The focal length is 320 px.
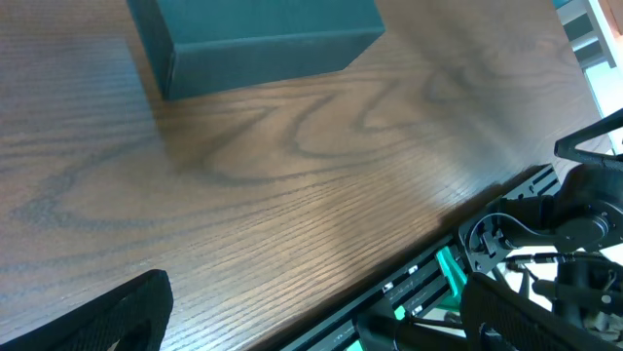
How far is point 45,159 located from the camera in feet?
0.753

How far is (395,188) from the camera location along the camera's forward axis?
385mm

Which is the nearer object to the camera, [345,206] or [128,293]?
[128,293]

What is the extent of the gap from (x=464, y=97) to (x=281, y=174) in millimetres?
341

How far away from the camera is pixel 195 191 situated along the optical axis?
0.275 meters

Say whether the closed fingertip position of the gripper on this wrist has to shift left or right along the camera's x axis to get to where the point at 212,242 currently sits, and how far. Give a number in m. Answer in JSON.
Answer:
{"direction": "left", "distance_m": 0.086}

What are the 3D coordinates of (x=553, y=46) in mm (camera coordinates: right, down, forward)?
(528, -286, 689)

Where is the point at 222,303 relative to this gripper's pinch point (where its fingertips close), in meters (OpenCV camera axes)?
(-0.076, 0.074, 0.171)

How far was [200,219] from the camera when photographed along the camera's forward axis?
0.272 m

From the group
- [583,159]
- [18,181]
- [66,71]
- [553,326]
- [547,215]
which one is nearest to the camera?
[553,326]

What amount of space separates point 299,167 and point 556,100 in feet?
2.028

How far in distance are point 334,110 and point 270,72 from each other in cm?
9.3

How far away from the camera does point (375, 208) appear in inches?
14.31

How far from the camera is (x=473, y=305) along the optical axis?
0.289 ft

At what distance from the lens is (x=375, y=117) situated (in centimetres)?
39.3

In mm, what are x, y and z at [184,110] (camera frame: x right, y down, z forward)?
(-117, -59, 284)

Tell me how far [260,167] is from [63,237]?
6.36 inches

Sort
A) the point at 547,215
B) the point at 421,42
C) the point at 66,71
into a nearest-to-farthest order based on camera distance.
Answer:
the point at 66,71
the point at 547,215
the point at 421,42

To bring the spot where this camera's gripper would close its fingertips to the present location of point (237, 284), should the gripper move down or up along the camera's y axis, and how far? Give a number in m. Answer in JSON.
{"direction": "down", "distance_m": 0.060}

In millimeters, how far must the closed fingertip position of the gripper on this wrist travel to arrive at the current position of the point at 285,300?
215

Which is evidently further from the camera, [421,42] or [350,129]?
[421,42]

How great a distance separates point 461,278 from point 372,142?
0.187 metres

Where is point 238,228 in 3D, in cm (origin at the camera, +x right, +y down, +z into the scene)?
(-6.8, 4.7, 28.6)

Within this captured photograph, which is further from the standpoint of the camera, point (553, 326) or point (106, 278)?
point (106, 278)

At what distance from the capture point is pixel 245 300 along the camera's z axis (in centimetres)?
27.6

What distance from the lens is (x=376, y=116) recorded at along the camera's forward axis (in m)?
0.394

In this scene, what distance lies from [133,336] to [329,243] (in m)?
0.254
